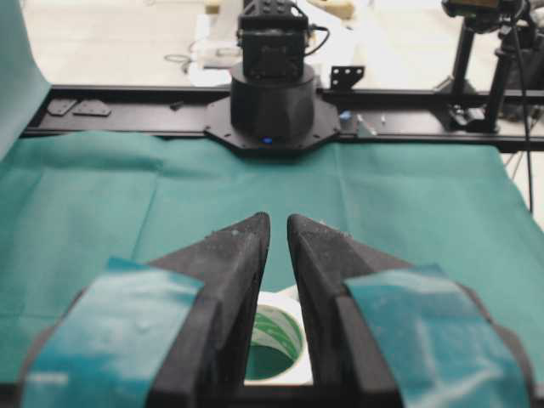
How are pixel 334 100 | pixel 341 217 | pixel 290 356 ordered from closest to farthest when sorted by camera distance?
pixel 290 356 → pixel 341 217 → pixel 334 100

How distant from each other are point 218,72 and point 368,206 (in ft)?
7.890

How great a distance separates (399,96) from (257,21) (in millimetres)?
306

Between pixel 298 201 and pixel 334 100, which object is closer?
pixel 298 201

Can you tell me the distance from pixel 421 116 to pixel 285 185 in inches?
12.39

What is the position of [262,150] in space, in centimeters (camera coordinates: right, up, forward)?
(0.0, 6.9, 74.6)

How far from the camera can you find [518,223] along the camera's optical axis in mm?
634

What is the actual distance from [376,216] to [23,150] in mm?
497

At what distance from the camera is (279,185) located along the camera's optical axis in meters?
0.697

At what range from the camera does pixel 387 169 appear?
0.733 meters

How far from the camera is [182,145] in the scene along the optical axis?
772 mm

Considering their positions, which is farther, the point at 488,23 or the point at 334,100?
the point at 334,100

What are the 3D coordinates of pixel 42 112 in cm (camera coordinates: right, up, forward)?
(-36.0, 14.4, 88.6)

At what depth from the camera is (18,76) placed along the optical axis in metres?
0.862

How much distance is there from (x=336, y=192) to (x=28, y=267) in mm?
367

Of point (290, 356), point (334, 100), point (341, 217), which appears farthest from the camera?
point (334, 100)

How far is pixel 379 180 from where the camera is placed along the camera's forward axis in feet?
2.329

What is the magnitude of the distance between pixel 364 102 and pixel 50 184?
20.59 inches

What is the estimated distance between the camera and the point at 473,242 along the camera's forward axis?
0.599 m

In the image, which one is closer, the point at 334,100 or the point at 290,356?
the point at 290,356

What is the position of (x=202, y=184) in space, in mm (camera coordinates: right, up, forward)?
(-77, 20, 699)

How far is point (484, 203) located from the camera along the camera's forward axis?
0.669 metres

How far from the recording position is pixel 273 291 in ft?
1.760
